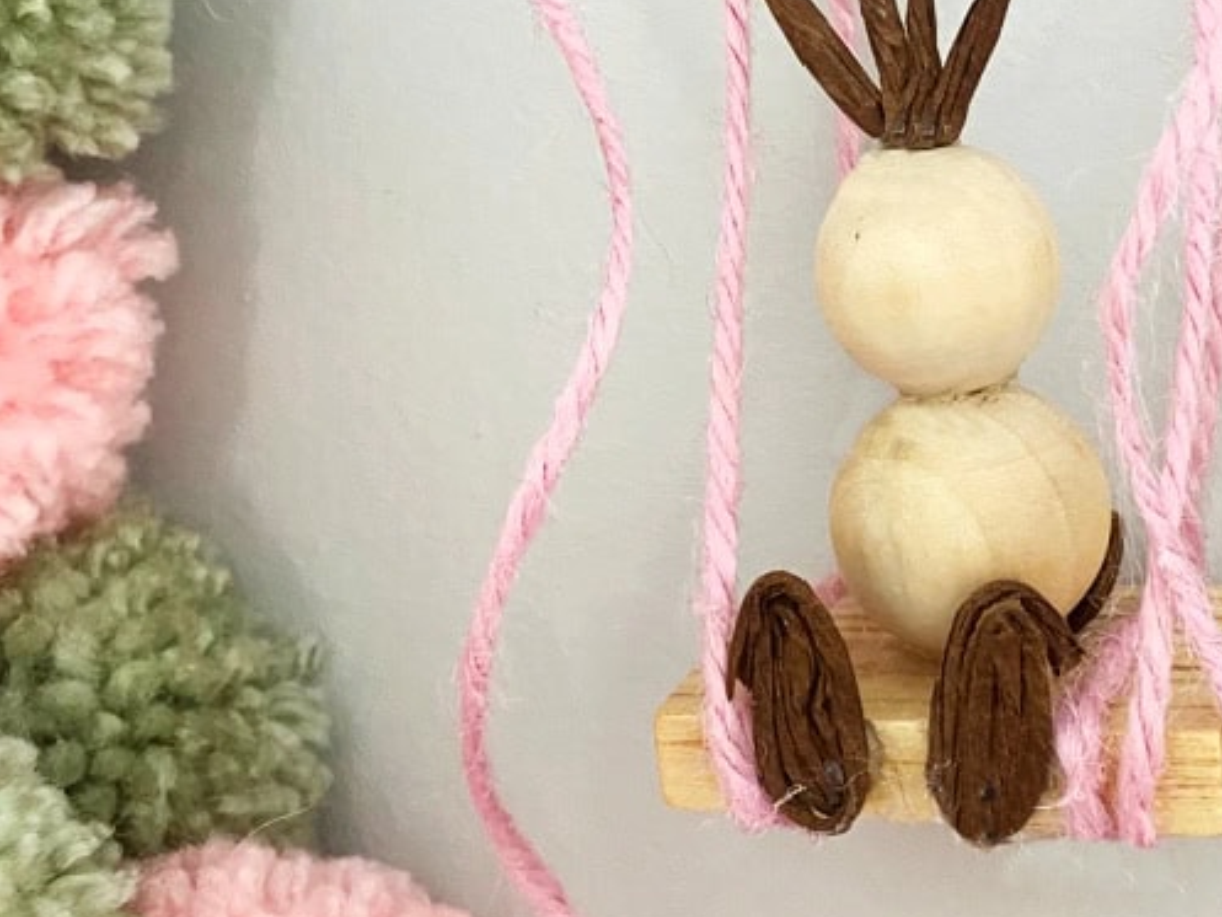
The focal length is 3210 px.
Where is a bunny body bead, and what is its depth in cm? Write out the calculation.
Location: (967, 507)
Edges: (832, 547), (1102, 470)
Size in the image = √((1102 − 832)² + (547 − 470)²) = 281 px
Actual size ≈ 2.6 cm
Depth = focal length × actual size / size in the image = 3210 × 2.6 / 281 = 29.7 cm
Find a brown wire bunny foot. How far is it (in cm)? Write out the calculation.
Location: (800, 704)
Edges: (768, 574), (832, 837)
Size in the image = √((832 − 768)² + (837 − 574)²) = 271 px
Actual size ≈ 2.5 cm
Depth = focal length × actual size / size in the image = 3210 × 2.5 / 271 = 29.6 cm
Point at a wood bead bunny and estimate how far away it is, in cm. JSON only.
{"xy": [957, 426], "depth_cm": 29.6}
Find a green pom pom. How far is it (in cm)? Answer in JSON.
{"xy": [141, 684], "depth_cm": 33.5}
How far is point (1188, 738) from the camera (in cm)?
29.1
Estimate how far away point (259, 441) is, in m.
0.364
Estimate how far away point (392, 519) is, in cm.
35.8
